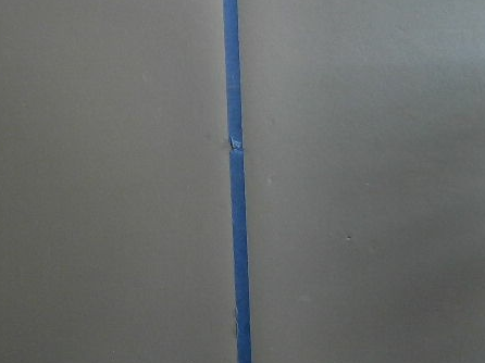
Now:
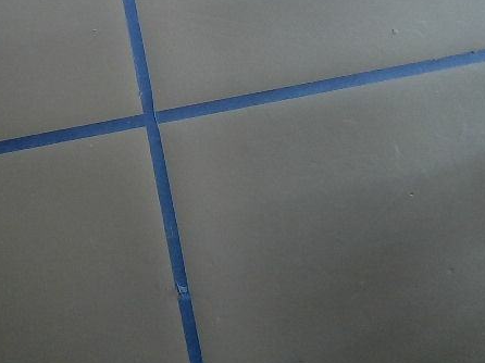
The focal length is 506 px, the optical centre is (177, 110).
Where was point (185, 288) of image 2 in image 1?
[239, 143]
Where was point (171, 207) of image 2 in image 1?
[236, 54]
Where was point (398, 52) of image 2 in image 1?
out of view
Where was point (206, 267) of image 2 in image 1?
[264, 124]
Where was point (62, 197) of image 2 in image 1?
[118, 25]
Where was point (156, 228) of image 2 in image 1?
[216, 75]
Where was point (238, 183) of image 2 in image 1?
[314, 39]
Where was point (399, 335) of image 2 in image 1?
[457, 225]
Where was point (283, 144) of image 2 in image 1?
[371, 3]
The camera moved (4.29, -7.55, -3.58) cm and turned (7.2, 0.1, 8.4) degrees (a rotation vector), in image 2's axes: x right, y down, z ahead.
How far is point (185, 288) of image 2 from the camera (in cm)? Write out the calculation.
Match in image 1: (239, 143)
Lens distortion: small
Corrected for the turn = (239, 143) rotated by (-7.2, -0.1, -8.4) degrees = (248, 198)
Parallax in y = 198 - 288 = -90 px
Pixels from centre = 198 - 110 = 88 px
Depth = (focal length × move down - pixels from centre × move ahead) / parallax = (506 × (-7.55) - 88 × (-3.58)) / (-90) = (-3820.3 - (-315.04)) / (-90) = -3505.26 / (-90) = 38.9 cm
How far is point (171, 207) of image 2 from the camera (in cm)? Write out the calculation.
Match in image 1: (236, 54)
Lens distortion: small
Corrected for the turn = (236, 54) rotated by (-7.2, -0.1, -8.4) degrees = (231, 110)
Parallax in y = 110 - 207 = -97 px
Pixels from centre = 110 - 110 = 0 px
Depth = (focal length × move down - pixels from centre × move ahead) / parallax = (506 × (-7.55) - 0 × (-3.58)) / (-97) = (-3820.3 - 0) / (-97) = -3820.3 / (-97) = 39.4 cm
